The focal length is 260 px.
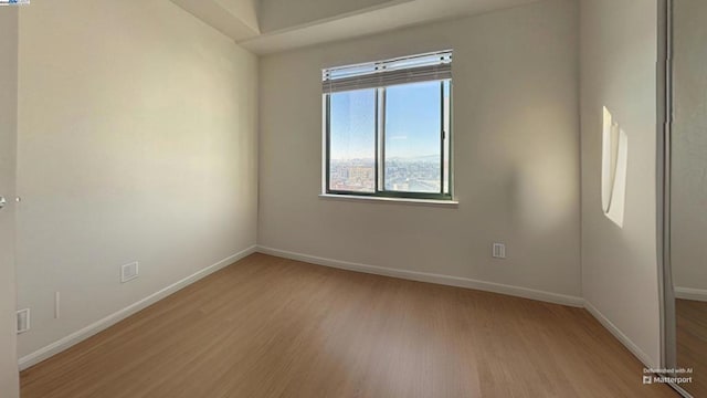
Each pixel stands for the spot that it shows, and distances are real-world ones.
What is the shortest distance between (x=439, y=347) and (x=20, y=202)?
269 cm

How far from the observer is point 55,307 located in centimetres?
169

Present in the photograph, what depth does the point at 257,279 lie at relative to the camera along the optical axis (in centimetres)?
283

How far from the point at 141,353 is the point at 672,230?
3177 millimetres

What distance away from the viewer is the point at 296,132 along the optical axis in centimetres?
336

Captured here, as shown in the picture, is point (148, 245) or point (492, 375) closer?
point (492, 375)

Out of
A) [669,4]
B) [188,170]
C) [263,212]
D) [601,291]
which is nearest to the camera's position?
[669,4]

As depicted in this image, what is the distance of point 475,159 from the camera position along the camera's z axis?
256cm

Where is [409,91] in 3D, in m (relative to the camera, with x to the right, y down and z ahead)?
(0.61, -1.18, 2.89)

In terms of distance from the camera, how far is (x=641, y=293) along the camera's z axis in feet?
5.26

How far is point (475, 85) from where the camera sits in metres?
2.53

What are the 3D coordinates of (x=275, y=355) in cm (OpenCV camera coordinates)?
(-50, 100, 168)

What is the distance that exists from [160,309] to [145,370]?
804mm

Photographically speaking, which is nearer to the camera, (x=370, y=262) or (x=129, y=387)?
(x=129, y=387)

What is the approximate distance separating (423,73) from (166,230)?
295cm

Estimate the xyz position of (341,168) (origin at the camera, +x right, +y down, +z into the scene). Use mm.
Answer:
(-145, -379, 3287)

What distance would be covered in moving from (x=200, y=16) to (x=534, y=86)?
3.24 metres

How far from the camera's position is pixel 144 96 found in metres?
2.18

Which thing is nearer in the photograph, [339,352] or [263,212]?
[339,352]

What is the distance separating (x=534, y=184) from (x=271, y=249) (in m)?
3.10

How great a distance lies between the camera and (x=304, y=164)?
3.34 meters

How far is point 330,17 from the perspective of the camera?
2.62 metres

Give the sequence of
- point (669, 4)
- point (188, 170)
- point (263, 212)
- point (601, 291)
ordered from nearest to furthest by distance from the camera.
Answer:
point (669, 4) → point (601, 291) → point (188, 170) → point (263, 212)
